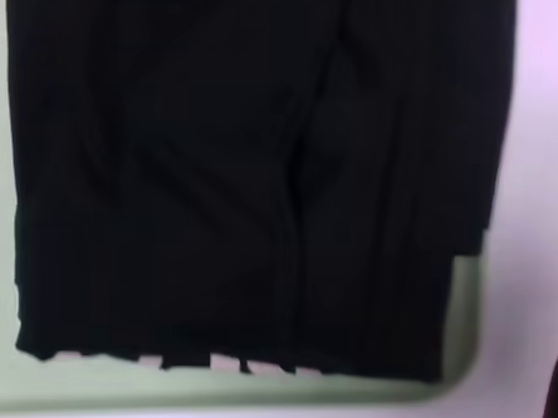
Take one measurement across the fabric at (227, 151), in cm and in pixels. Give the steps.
Real size ≈ 22.8 cm
Edge pixels: (14, 151), (499, 151)
Size in pixels = 499 − 14 = 485 px
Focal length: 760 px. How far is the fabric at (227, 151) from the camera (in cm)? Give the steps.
Distance = focal length × real size ÷ size in pixels = 760 × 22.8 ÷ 485 = 35.7 cm
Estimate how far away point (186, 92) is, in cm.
34.9
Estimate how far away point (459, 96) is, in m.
0.36
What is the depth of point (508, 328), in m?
0.38
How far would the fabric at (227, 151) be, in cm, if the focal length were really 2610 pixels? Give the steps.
Distance = focal length × real size ÷ size in pixels = 2610 × 22.8 ÷ 485 = 122.7 cm
